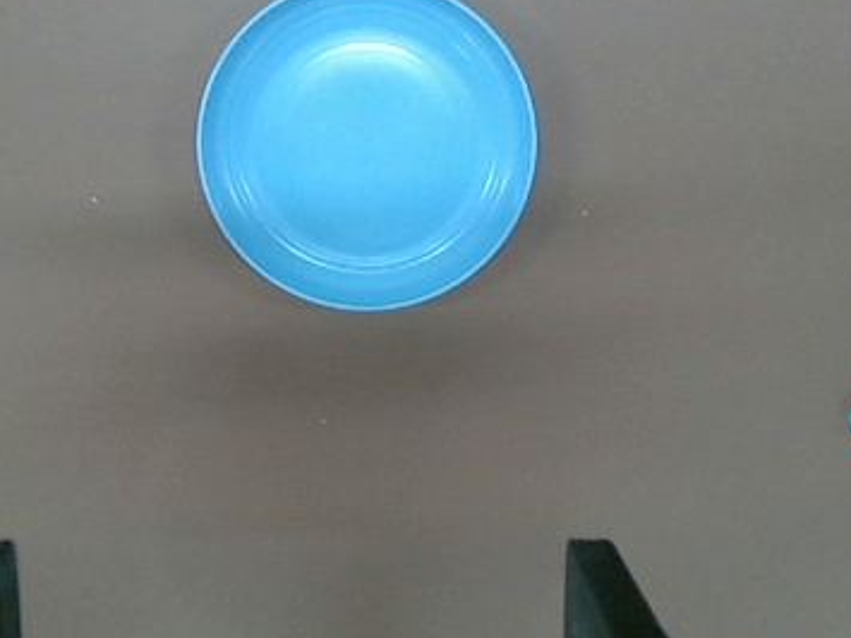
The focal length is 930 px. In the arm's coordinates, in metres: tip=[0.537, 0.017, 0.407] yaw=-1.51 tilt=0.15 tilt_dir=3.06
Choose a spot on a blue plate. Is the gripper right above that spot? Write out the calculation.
Blue plate: pixel (367, 142)
Where the gripper would land: (348, 154)
Error right in the picture ≈ 0.011 m
Error up in the picture ≈ 0.006 m
Picture right, in the arm's axes = (cos(yaw), sin(yaw)) = (cos(-1.51), sin(-1.51)) = (0.061, -0.998)
Picture up, in the arm's axes = (-sin(yaw), cos(yaw)) = (0.998, 0.061)
Move = error right · picture right + error up · picture up = 0.011 · (0.061, -0.998) + 0.006 · (0.998, 0.061) = (0.007, -0.011) m
New position = tip + move = (0.537, 0.017) + (0.007, -0.011) = (0.544, 0.006) m
Length of the move = √(0.007² + (-0.011)²) = 0.013 m
Lined up (within 0.02 m)? 0.013 < 0.02, so yes
